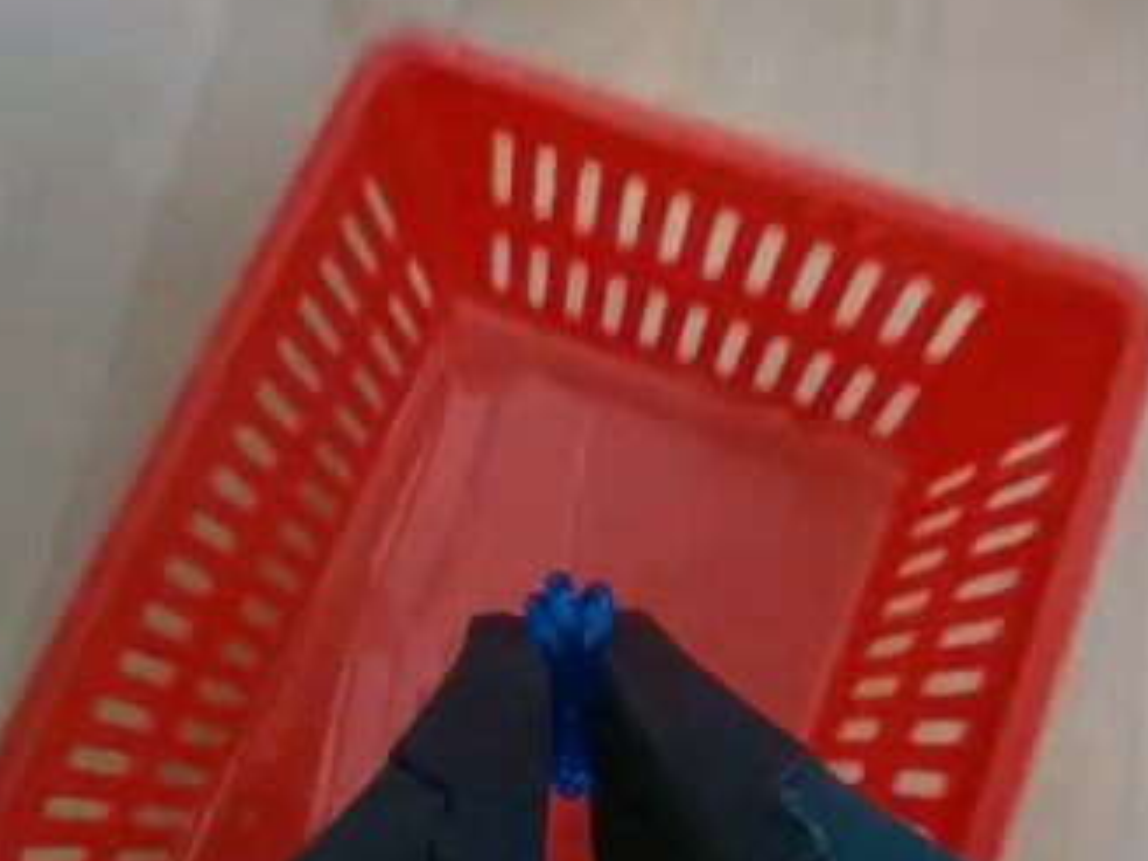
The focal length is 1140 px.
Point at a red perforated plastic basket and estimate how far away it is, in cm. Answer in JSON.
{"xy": [610, 351], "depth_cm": 20.3}
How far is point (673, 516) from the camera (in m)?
0.195
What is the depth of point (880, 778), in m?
0.156
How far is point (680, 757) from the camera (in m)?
0.076
